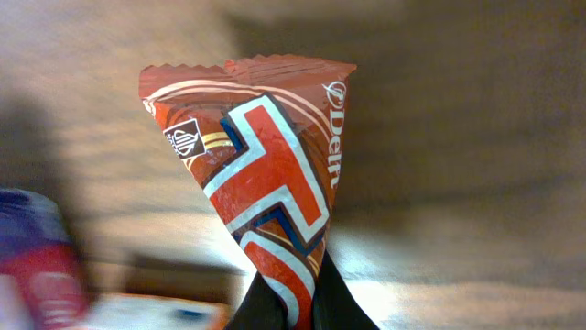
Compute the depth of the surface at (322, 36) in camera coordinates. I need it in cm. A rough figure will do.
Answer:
9
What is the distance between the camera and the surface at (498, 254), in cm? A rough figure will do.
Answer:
9
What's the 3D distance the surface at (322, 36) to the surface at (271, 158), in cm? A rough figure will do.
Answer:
5
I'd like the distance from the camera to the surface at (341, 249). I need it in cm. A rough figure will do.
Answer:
10
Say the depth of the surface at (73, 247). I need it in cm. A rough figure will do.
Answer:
12
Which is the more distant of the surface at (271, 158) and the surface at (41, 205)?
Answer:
surface at (41, 205)
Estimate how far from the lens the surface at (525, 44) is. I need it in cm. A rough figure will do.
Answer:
8
